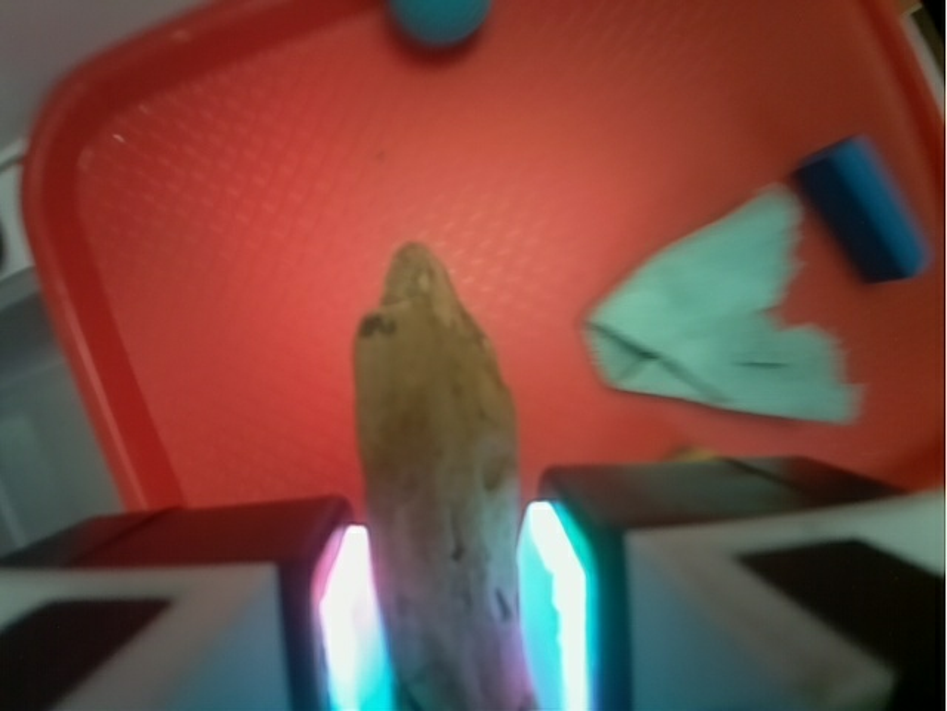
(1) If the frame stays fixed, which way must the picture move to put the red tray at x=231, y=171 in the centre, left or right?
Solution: Right.
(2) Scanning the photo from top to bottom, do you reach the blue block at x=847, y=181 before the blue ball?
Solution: No.
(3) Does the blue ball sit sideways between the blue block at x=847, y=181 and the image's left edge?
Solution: Yes.
